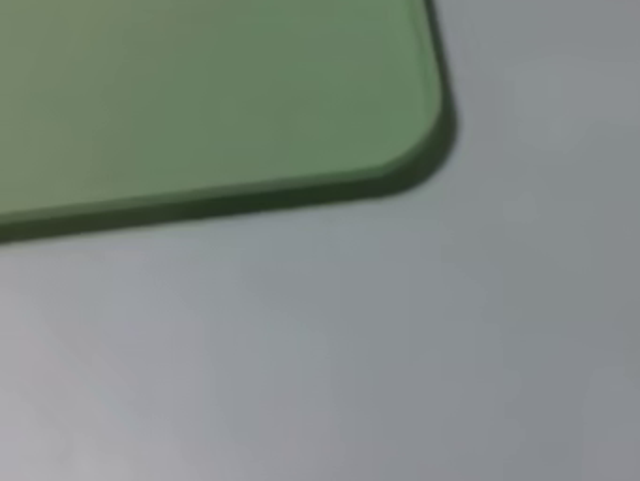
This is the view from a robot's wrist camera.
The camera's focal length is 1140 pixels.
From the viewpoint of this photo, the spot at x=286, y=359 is 363 mm away.
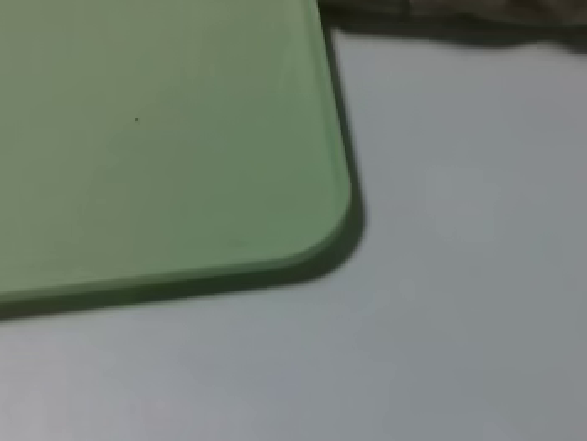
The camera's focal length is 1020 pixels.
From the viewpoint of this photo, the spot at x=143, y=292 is 388 mm away.
